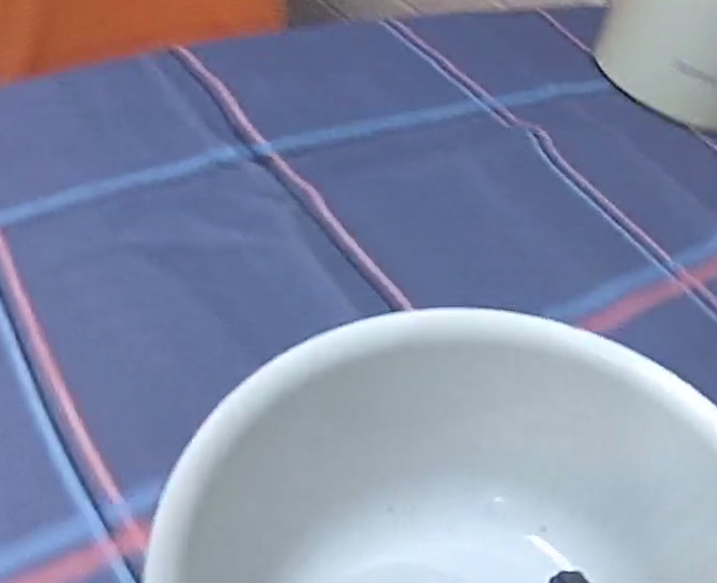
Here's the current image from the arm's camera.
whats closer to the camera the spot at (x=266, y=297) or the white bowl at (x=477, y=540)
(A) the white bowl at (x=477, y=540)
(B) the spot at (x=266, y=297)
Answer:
A
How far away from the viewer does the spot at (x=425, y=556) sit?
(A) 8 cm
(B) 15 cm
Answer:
B
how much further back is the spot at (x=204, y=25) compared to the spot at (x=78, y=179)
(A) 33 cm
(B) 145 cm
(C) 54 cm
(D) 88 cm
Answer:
C
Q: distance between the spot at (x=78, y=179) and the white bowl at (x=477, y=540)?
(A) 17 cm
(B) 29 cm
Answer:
B
